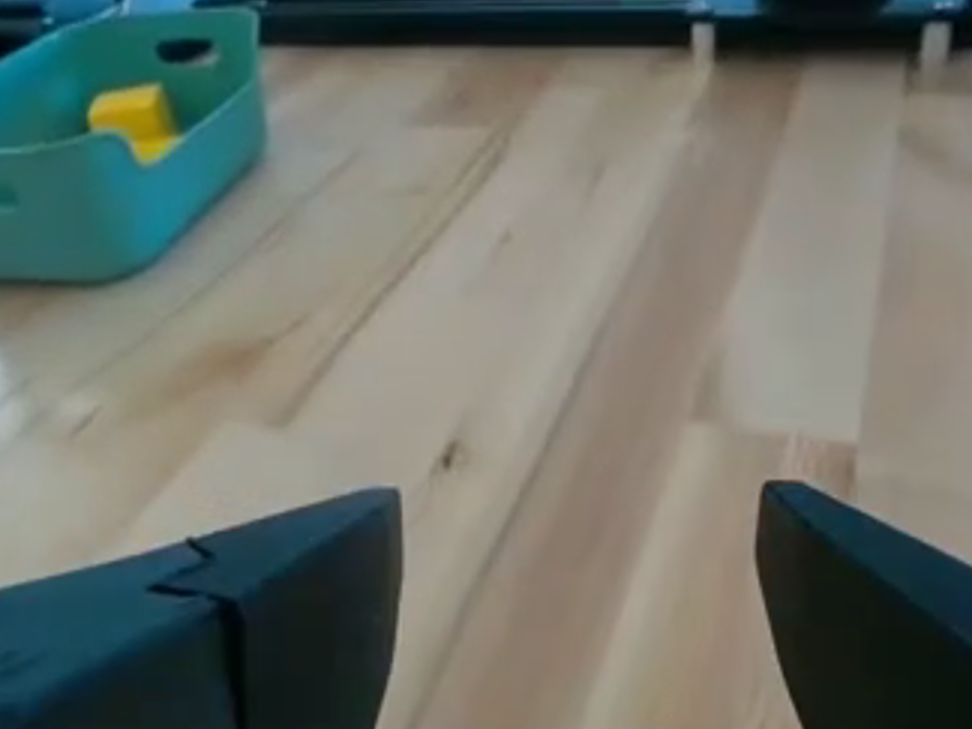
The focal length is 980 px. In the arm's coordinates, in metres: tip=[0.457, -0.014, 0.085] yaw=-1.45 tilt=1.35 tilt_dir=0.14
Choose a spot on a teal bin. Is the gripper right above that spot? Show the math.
Teal bin: pixel (40, 199)
Going straight down, the gripper lands: below the picture
Error right in the picture ~ -0.177 m
Error up in the picture ~ 0.241 m
Picture right, in the arm's axes = (cos(yaw), sin(yaw)) = (cos(-1.45), sin(-1.45)) = (0.121, -0.993)
Picture up, in the arm's axes = (-sin(yaw), cos(yaw)) = (0.993, 0.121)
Move = error right * picture right + error up * picture up = -0.177 * (0.121, -0.993) + 0.241 * (0.993, 0.121) = (0.218, 0.205) m
Goal = tip + move = (0.457, -0.014) + (0.218, 0.205) = (0.675, 0.191) m
Length of the move = sqrt(0.218**2 + 0.205**2) = 0.299 m
Lined up (within 0.02 m)? 0.299 >= 0.02, so no
